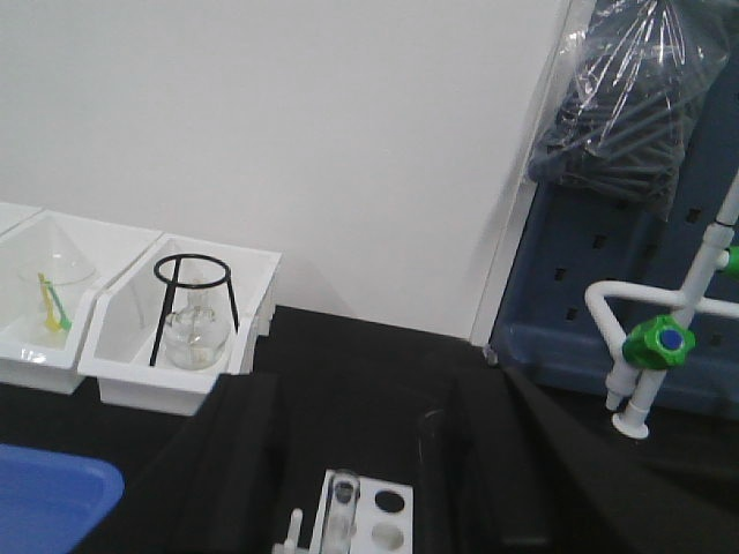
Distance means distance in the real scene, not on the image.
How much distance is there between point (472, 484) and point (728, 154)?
76.7 cm

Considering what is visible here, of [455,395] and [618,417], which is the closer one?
[455,395]

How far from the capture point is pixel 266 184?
0.783 meters

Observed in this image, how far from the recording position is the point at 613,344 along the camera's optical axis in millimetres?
533

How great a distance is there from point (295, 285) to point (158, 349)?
0.263 metres

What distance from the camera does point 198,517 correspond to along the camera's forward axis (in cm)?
7.3

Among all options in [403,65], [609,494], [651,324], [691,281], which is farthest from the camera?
[403,65]

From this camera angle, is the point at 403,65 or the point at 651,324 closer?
the point at 651,324

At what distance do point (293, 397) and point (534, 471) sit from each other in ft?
1.990

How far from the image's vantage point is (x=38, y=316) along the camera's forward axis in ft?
2.183

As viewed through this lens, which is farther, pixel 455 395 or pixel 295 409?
pixel 295 409

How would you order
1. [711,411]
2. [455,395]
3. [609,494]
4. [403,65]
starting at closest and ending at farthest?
[609,494] < [455,395] < [403,65] < [711,411]

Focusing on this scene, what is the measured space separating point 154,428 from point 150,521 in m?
0.564

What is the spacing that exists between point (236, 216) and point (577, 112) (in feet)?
1.515

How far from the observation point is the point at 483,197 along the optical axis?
0.775 metres

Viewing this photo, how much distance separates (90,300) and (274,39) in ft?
1.227

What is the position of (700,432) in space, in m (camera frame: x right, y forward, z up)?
(0.428, 0.745, -0.221)

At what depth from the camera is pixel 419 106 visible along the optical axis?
729mm

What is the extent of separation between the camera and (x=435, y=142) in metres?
0.747

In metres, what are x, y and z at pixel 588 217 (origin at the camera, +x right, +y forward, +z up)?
(0.286, 0.747, 0.057)

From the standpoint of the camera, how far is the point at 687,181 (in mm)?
719

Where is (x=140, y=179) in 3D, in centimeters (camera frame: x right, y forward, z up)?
(-31.3, 78.9, 11.3)

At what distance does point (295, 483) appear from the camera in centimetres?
55.4
